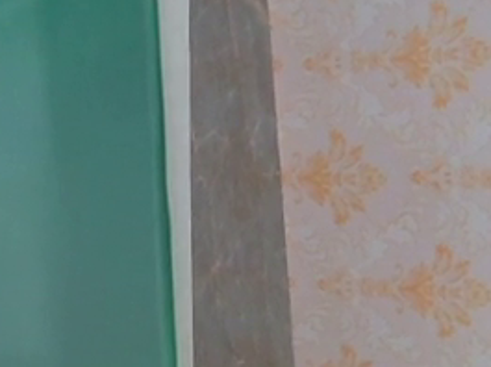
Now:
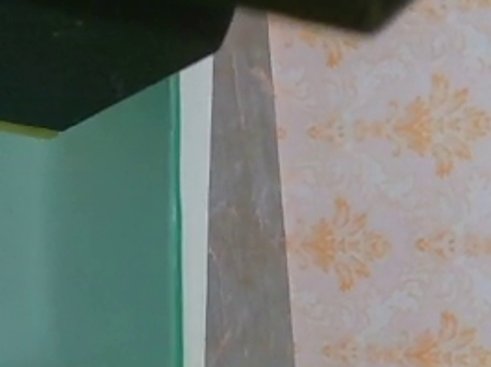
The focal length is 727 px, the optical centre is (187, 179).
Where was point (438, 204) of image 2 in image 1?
[434, 136]
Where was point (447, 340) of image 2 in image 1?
[441, 273]
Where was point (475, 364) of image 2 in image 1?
[468, 297]
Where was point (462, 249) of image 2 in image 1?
[458, 181]
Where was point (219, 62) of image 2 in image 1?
out of view
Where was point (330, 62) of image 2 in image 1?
out of view
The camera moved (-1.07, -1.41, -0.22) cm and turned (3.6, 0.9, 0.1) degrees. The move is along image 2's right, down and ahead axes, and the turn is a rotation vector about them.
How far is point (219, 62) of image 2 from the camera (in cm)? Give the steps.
In image 1: out of view, so can't triangulate
Estimated depth ≈ 37.0 cm
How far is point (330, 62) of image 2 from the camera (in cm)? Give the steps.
In image 1: out of view, so can't triangulate
Estimated depth ≈ 44.2 cm
